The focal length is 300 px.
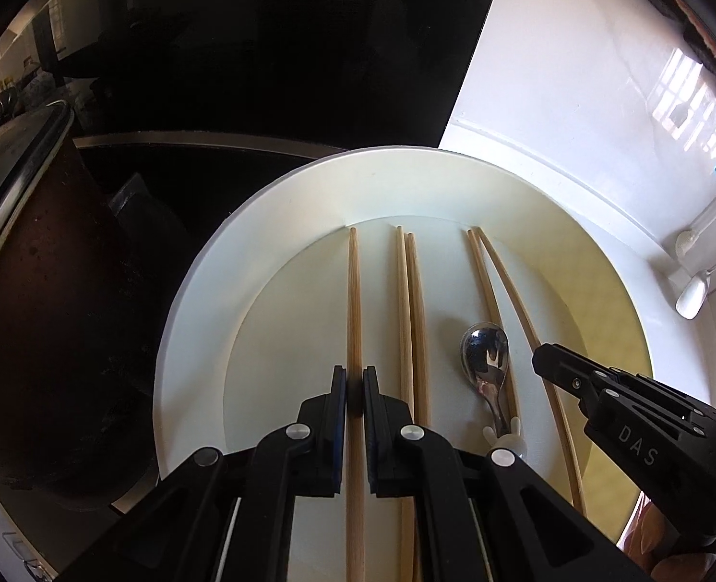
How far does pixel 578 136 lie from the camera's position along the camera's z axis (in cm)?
23.9

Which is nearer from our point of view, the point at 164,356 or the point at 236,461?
the point at 236,461

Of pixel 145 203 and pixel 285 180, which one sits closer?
pixel 285 180

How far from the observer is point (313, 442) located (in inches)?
2.83

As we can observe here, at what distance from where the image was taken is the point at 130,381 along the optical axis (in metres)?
0.103

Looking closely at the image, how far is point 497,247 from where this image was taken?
8.35 inches

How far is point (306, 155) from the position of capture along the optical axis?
0.269 meters

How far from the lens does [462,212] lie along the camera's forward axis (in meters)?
0.207

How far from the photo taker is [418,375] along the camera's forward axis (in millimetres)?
157

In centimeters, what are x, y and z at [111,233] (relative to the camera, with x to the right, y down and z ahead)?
(-12.1, -3.0, 10.5)

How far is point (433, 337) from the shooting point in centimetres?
17.1

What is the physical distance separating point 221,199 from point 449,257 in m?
0.199

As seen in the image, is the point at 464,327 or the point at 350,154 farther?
the point at 464,327

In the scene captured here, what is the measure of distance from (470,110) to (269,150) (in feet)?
0.732

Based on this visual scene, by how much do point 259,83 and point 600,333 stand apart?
0.363 meters

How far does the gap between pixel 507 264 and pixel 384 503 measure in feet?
0.604

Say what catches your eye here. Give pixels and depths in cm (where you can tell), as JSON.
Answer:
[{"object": "large white plate", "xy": [305, 181], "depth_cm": 15.0}, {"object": "metal spoon", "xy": [485, 354], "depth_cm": 15.5}, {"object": "lid", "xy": [0, 176]}]

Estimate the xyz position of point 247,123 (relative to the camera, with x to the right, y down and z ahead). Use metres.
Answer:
(-0.114, -0.177, 0.258)
